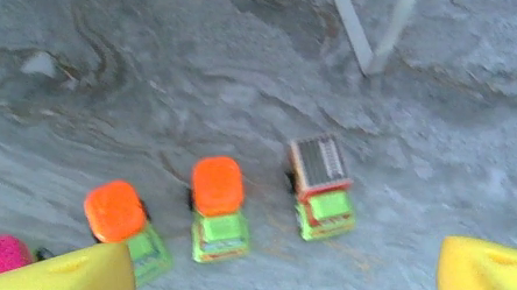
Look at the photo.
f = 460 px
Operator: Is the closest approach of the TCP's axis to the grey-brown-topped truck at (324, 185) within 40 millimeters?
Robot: no
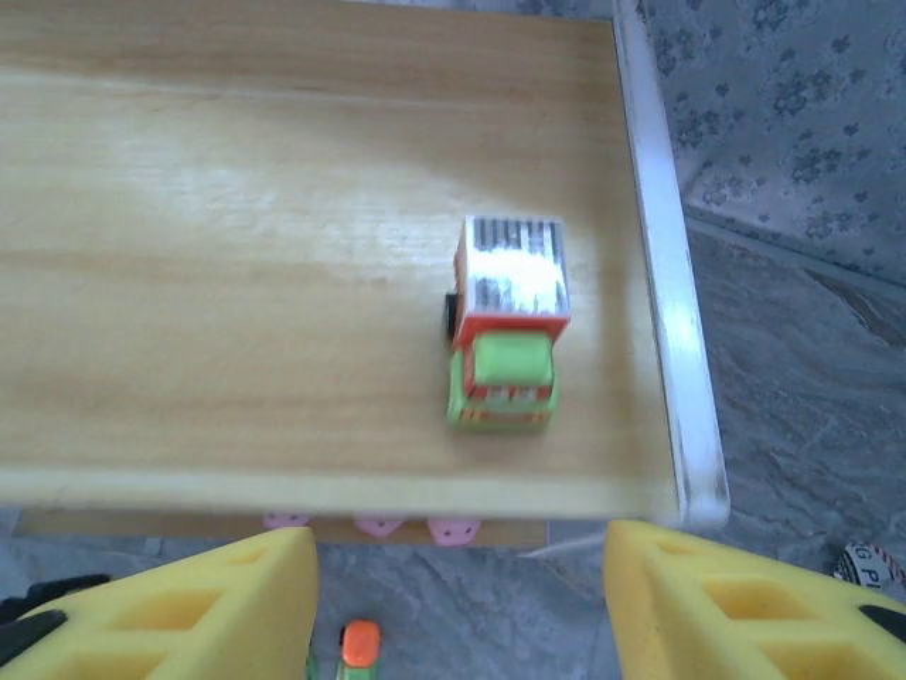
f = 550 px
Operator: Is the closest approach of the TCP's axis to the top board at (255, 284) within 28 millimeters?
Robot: no
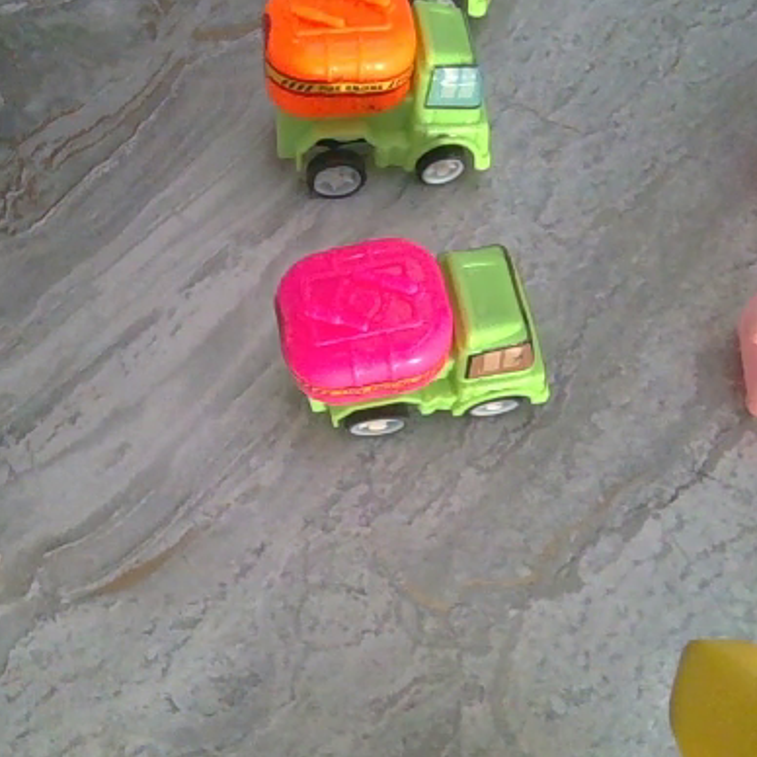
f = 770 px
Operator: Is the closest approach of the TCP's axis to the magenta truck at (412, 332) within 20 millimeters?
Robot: no
